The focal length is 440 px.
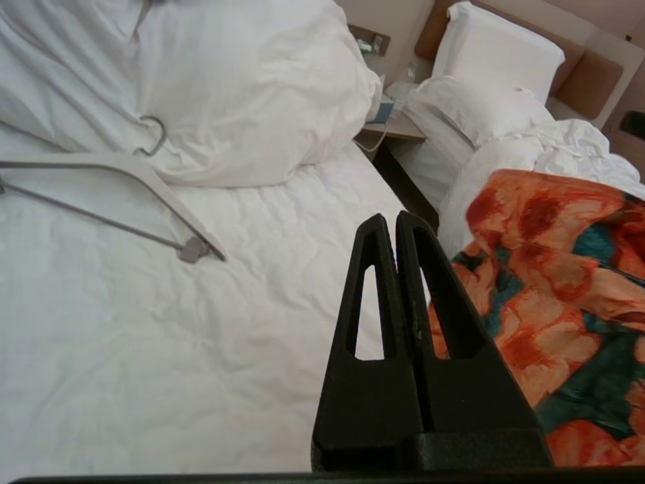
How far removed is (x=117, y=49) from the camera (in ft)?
2.629

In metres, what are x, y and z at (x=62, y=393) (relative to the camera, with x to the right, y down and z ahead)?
(-0.305, 0.179, 0.529)

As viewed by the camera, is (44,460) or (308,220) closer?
(44,460)

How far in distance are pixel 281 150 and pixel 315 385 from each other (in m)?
0.538

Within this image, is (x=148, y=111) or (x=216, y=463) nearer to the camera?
(x=216, y=463)

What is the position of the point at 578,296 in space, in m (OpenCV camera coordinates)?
(0.140, 0.030, 0.226)

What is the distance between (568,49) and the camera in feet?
7.941

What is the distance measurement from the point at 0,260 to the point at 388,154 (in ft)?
5.357

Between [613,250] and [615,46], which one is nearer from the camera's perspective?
[613,250]

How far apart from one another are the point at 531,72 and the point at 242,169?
1922mm

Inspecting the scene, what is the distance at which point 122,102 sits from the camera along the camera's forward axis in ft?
2.726

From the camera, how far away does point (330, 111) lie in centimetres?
108.4

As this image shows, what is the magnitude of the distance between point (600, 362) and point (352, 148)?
45.64 inches

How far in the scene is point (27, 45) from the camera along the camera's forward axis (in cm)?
80.6

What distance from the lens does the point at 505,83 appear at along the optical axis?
6.944 ft

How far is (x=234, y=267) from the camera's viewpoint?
781mm

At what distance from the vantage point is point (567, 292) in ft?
0.760

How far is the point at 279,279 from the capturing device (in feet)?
2.582

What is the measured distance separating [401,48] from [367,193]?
1.187 meters

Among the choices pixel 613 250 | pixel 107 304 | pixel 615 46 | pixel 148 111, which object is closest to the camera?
pixel 613 250

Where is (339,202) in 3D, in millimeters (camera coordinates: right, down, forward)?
(43, -96, 1040)

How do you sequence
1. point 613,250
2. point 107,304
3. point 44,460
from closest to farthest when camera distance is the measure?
point 613,250
point 44,460
point 107,304

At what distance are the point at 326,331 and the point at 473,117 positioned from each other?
1.217 metres
